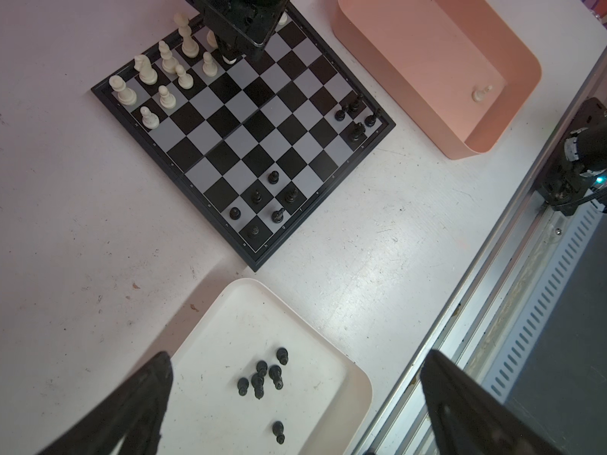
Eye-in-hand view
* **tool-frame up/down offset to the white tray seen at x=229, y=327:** down by 13.3 centimeters
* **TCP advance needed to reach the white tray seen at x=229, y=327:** 14.2 centimeters
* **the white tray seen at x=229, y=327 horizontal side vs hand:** left
